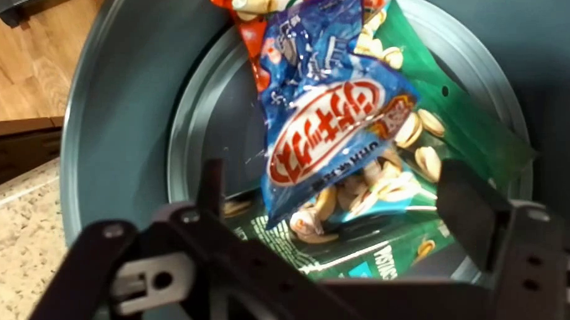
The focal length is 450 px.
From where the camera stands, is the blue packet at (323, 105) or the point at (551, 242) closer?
The nearer one is the point at (551, 242).
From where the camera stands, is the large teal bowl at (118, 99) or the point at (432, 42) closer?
The nearer one is the large teal bowl at (118, 99).
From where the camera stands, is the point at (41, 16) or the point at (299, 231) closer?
The nearer one is the point at (299, 231).
